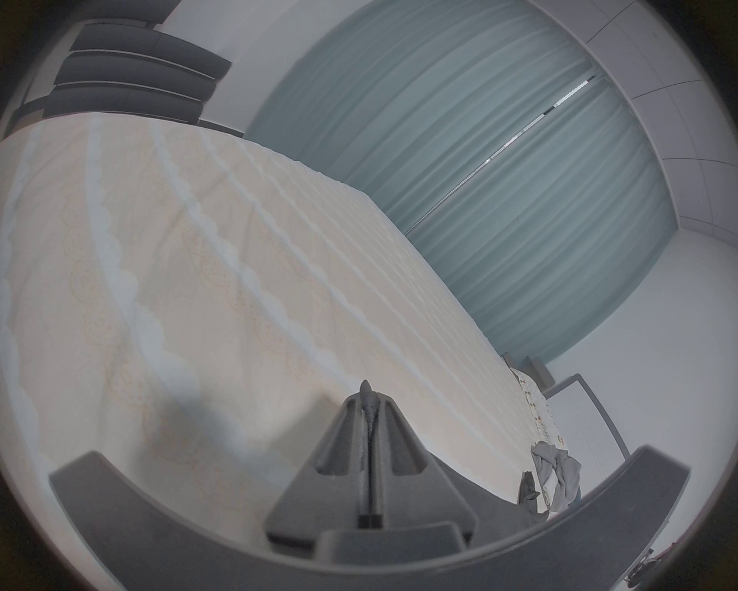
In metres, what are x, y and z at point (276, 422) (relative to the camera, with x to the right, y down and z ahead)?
(-0.045, 0.063, 0.083)

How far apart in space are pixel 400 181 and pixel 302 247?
122.3 centimetres

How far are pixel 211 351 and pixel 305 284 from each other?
0.100m

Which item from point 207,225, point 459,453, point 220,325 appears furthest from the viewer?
point 459,453

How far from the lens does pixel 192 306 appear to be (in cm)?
8.6

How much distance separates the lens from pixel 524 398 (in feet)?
3.042

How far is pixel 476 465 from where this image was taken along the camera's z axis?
17.5 cm

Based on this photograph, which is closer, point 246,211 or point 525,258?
point 246,211

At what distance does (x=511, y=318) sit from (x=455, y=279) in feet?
1.837

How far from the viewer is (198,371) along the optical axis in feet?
0.234

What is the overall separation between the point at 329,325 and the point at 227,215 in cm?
13.3

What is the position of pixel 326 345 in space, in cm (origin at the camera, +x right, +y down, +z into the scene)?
(-3.1, 3.7, 14.5)

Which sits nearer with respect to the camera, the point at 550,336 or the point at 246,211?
the point at 246,211

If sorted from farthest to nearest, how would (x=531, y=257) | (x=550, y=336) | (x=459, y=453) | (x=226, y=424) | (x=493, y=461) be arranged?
(x=550, y=336)
(x=531, y=257)
(x=493, y=461)
(x=459, y=453)
(x=226, y=424)

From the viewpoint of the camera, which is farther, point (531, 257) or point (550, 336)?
point (550, 336)

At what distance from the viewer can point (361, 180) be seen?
123.4 cm

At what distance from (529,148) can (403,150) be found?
85.1cm

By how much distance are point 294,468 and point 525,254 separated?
158.2 cm

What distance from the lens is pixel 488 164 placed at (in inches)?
39.67

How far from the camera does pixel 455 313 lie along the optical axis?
70.6 centimetres

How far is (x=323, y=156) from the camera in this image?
1.240 metres

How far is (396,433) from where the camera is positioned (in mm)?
64

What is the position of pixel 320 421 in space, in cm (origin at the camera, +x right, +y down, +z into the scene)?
(-2.7, 7.2, 10.1)
